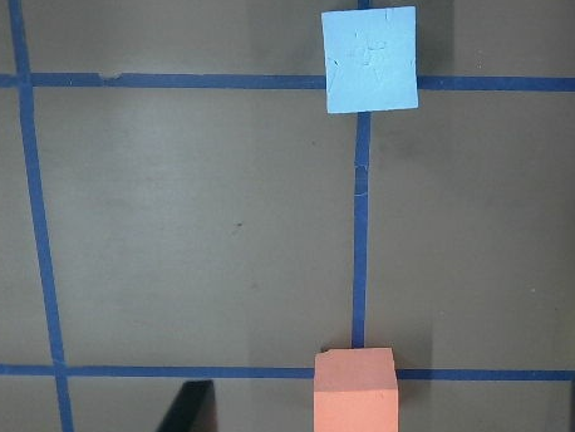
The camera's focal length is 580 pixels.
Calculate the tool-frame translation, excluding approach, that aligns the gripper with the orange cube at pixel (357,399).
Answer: Go 0.2in to the left and 5.0in down.
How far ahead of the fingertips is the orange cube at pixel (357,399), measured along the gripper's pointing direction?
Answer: It's 9.6in.
